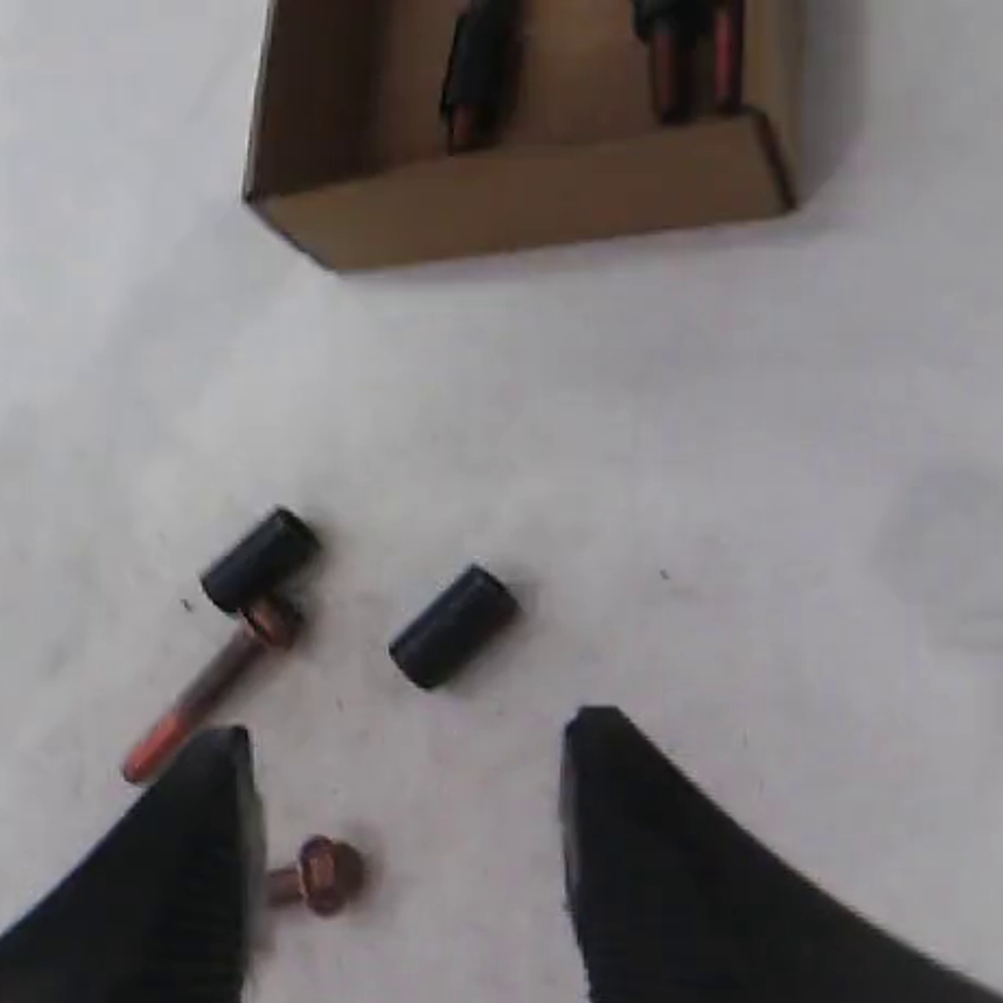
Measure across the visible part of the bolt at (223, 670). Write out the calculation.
Real size ≈ 6.1 cm
Endpoints: (124, 771), (289, 605)
Size in pixels = √((289 − 124)² + (771 − 605)²) = 234 px
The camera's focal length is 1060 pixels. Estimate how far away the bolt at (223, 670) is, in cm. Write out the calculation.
Distance = focal length × real size ÷ size in pixels = 1060 × 6.1 ÷ 234 = 27.6 cm
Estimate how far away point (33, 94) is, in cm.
33.9
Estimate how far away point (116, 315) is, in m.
0.31
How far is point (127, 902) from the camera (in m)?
0.08
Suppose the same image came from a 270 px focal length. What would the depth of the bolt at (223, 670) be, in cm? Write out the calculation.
Distance = focal length × real size ÷ size in pixels = 270 × 6.1 ÷ 234 = 7.0 cm
